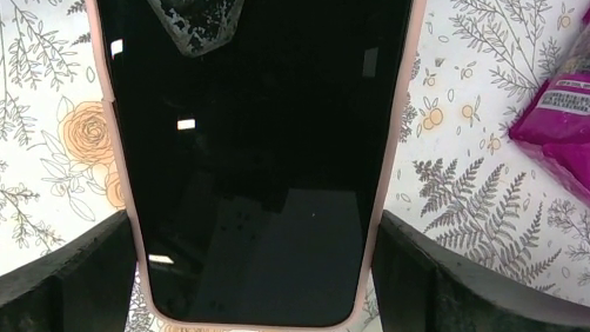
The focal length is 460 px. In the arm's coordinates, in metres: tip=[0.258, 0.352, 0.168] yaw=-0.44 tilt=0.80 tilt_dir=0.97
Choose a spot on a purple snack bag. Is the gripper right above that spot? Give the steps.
Purple snack bag: pixel (571, 128)
Where the gripper would land: (250, 223)
Gap right in the image ≈ 0.220 m
Gap up in the image ≈ 0.028 m
Image right, in the arm's axes = (cos(yaw), sin(yaw)) = (cos(-0.44), sin(-0.44)) = (0.905, -0.426)
Image up, in the arm's axes = (-sin(yaw), cos(yaw)) = (0.426, 0.905)
Move = gap right · image right + gap up · image up = 0.220 · (0.905, -0.426) + 0.028 · (0.426, 0.905) = (0.211, -0.068) m
Goal = tip + move = (0.258, 0.352) + (0.211, -0.068) = (0.469, 0.284) m
Length of the move = √(0.211² + (-0.068)²) = 0.222 m
Lined up (within 0.02 m)? 0.222 ≥ 0.02, so no
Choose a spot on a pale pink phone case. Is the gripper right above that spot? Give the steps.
Pale pink phone case: pixel (401, 83)
Where the gripper would land: (250, 223)
Gap right in the image ≈ 0.031 m
Gap up in the image ≈ 0.041 m
Image right, in the arm's axes = (cos(yaw), sin(yaw)) = (cos(-0.44), sin(-0.44)) = (0.905, -0.426)
Image up, in the arm's axes = (-sin(yaw), cos(yaw)) = (0.426, 0.905)
Move = gap right · image right + gap up · image up = 0.031 · (0.905, -0.426) + 0.041 · (0.426, 0.905) = (0.046, 0.024) m
Goal = tip + move = (0.258, 0.352) + (0.046, 0.024) = (0.304, 0.376) m
Length of the move = √(0.046² + 0.024²) = 0.052 m
Lined up (within 0.02 m)? 0.052 ≥ 0.02, so no
